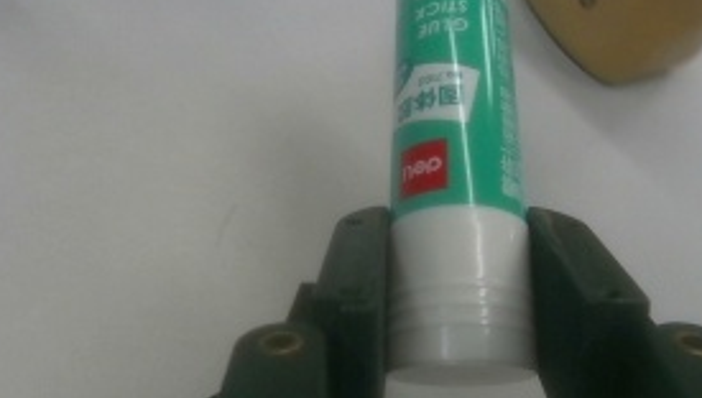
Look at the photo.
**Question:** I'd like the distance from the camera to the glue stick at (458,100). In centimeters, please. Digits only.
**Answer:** 9

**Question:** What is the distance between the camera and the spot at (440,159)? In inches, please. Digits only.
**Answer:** 3

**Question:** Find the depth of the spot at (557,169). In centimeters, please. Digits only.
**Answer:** 19

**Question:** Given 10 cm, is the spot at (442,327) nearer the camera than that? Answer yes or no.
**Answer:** yes

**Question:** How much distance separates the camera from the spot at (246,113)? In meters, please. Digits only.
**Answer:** 0.18

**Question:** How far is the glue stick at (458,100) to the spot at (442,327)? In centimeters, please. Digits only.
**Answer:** 4

